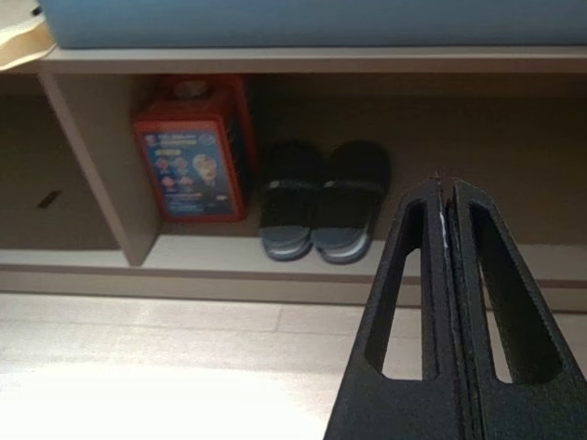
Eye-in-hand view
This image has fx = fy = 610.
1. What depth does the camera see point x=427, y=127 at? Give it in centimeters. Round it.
I'd estimate 114 centimeters.
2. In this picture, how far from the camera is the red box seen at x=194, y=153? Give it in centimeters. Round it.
Around 95 centimeters.
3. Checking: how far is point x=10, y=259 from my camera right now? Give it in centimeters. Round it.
The depth is 106 centimeters.
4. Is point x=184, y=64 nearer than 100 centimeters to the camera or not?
Yep.
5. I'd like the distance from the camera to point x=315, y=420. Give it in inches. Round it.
33 inches from the camera.
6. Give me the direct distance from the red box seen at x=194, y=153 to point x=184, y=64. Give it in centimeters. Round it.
My estimate is 24 centimeters.
